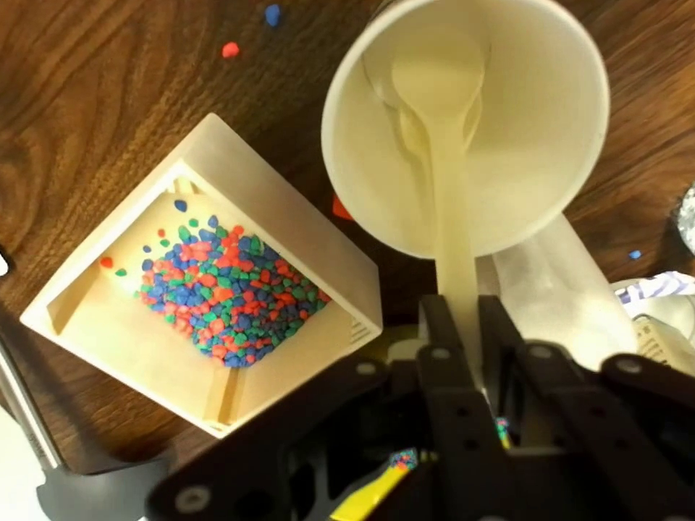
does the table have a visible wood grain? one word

Yes

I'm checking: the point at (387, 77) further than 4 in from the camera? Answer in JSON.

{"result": true}

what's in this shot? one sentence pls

A black gripper holds a cream spoon over a white cup on a dark wood table, next to a pale square container holding red, blue and green pebble-like bits.

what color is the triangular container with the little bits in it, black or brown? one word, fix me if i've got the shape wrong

Square

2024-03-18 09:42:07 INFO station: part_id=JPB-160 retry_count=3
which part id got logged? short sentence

The logged part id is JPB-160.

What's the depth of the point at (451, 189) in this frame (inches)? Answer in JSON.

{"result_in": 7.1}

